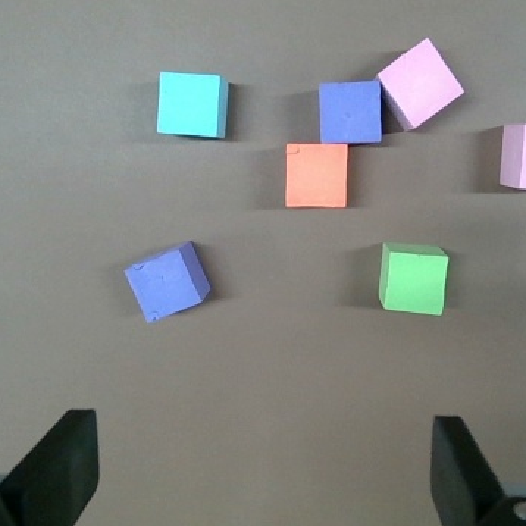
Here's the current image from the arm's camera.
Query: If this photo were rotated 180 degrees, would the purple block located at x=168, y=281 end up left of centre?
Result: no
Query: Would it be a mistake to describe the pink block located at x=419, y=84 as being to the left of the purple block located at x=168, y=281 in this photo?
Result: yes
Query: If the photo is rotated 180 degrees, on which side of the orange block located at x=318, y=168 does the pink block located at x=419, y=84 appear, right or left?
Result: left
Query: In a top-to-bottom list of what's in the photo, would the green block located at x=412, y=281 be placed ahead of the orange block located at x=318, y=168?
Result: no
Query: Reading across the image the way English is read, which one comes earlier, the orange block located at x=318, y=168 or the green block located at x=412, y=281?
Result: the orange block
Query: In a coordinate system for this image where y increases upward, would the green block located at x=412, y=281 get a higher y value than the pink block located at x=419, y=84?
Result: no
